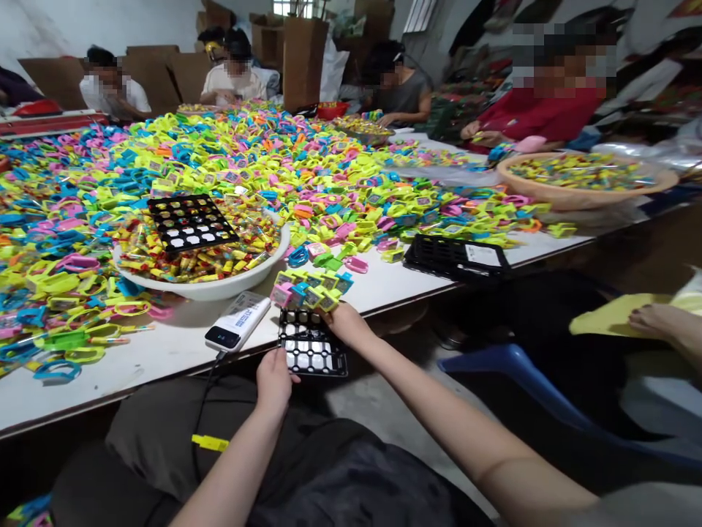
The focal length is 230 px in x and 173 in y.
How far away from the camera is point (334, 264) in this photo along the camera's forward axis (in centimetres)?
58.9

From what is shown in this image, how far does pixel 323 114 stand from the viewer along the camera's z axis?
1.819m

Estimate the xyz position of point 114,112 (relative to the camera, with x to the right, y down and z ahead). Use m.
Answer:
(-1.756, -1.557, 1.240)

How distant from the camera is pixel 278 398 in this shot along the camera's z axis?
31.2cm

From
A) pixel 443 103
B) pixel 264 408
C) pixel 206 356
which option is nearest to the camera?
pixel 264 408

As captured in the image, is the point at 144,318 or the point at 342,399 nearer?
the point at 144,318

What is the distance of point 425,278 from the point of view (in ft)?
2.085

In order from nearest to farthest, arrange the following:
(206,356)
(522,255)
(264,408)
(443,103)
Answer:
(264,408)
(206,356)
(522,255)
(443,103)

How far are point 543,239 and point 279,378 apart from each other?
89.5 centimetres

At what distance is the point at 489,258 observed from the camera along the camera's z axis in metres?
0.638

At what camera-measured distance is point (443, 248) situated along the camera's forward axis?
0.641m

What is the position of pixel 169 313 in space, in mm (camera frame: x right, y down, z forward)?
(-351, 134, 369)

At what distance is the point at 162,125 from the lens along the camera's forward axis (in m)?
0.673

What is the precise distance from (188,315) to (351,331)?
31.6 centimetres

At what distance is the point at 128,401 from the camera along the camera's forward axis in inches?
9.70

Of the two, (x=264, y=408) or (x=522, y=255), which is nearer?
(x=264, y=408)

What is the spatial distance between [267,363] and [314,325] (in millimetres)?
127

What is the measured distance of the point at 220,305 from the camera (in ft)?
1.398

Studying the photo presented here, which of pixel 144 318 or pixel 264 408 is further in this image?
pixel 144 318

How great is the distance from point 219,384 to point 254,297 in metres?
0.211

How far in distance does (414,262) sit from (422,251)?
0.044 m

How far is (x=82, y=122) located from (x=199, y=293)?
1270 millimetres

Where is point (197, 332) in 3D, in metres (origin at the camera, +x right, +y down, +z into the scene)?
(-0.289, 0.181, 0.377)
